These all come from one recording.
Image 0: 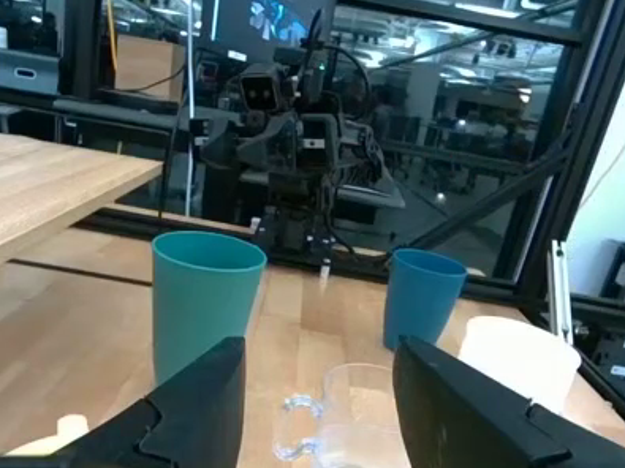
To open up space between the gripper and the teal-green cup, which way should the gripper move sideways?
right
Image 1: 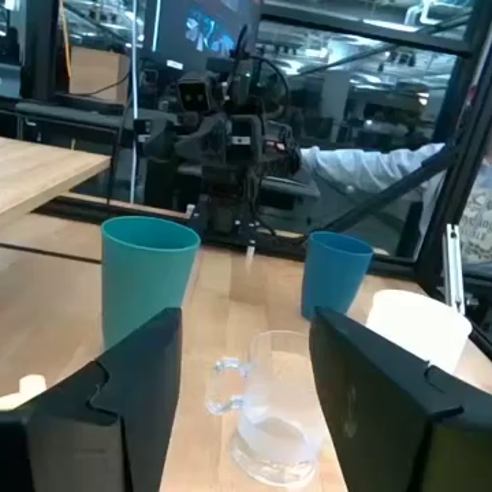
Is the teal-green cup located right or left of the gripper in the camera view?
left
